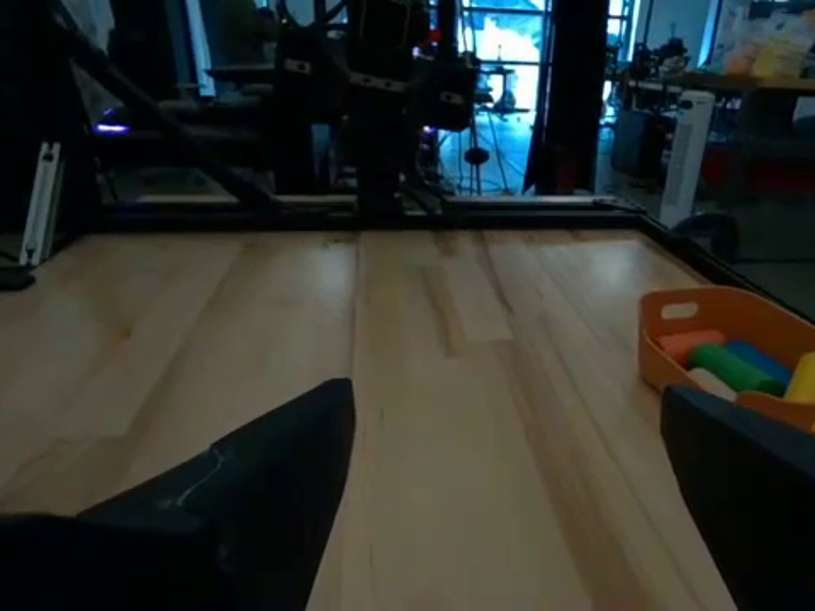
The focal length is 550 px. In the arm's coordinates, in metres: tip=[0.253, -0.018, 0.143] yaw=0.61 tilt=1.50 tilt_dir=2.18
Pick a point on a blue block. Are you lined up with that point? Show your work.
Blue block: pixel (741, 348)
Where the gripper would land if lowered vertically: below the image
Gap right in the image: about 0.199 m
Gap up in the image: about 0.267 m
Image right, in the arm's axes = (cos(yaw), sin(yaw)) = (cos(0.61), sin(0.61)) = (0.820, 0.573)
Image up, in the arm's axes = (-sin(yaw), cos(yaw)) = (-0.573, 0.820)
Move = gap right * image right + gap up * image up = 0.199 * (0.820, 0.573) + 0.267 * (-0.573, 0.820) = (0.010, 0.333) m
New position = tip + move = (0.253, -0.018) + (0.010, 0.333) = (0.263, 0.315) m
Distance to move = sqrt(0.010^2 + 0.333^2) = 0.333 m
Lined up (within 0.02 m)? 0.333 >= 0.02, so no
